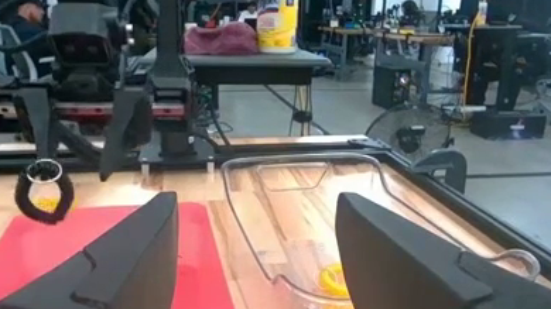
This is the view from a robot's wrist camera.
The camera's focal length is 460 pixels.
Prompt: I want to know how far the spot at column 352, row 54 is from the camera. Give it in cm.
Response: about 560.5 centimetres

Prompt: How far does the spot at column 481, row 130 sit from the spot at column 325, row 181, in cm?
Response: about 380.3 centimetres

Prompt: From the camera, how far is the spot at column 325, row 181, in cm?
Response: about 72.9 centimetres

